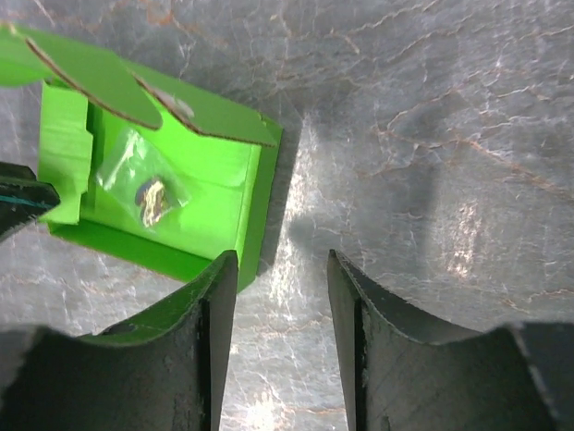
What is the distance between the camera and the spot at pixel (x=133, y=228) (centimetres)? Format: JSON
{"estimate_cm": 21.3}
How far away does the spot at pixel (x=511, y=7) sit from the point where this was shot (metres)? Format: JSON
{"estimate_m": 0.139}
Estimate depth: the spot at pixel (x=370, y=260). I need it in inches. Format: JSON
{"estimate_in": 6.7}
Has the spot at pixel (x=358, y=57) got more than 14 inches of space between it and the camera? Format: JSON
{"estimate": false}
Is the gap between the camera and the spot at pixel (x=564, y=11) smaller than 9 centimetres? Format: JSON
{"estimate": false}
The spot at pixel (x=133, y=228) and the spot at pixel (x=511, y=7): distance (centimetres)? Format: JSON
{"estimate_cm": 21.2}
